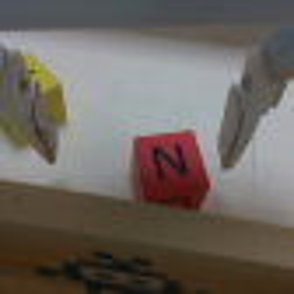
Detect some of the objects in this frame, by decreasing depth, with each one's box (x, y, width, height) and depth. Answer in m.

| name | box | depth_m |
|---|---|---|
| yellow cube | [0, 52, 66, 95] | 0.215 |
| red letter cube | [133, 130, 77, 80] | 0.187 |

